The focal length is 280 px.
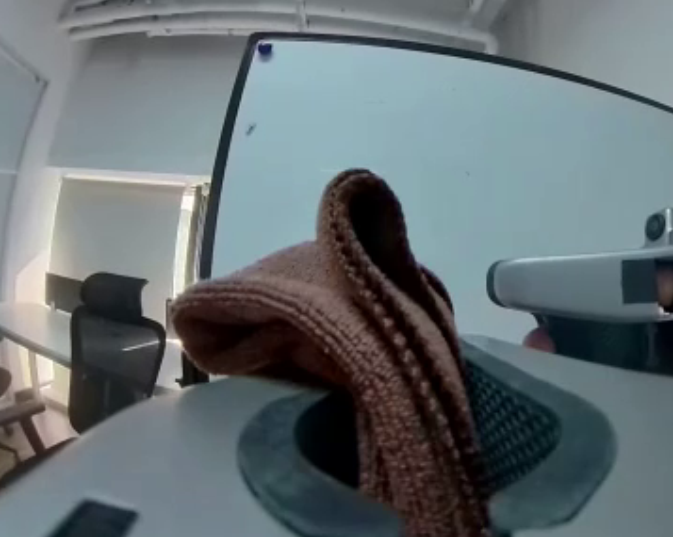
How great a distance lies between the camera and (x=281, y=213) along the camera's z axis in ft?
1.477

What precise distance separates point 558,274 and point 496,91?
1.597 ft

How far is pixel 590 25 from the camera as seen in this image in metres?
0.783

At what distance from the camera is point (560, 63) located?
3.635 feet

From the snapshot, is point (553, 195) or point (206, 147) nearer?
point (553, 195)

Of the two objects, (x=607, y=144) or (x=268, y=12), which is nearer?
(x=607, y=144)

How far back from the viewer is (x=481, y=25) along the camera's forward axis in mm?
1599

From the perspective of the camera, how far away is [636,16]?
49.8 centimetres

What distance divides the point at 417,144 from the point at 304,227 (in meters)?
0.229

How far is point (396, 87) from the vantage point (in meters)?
0.427

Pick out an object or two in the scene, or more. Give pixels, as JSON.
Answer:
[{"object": "cloth", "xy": [376, 341]}]

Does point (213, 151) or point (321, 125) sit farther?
point (213, 151)

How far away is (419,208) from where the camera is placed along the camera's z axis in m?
0.427

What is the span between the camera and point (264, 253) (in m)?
0.454

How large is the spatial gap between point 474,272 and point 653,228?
0.307 meters

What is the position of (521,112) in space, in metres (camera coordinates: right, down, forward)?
(0.339, -0.288, 0.401)

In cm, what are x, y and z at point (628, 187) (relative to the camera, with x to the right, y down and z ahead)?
(59.6, -13.9, 37.5)

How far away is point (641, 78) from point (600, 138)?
1.012m
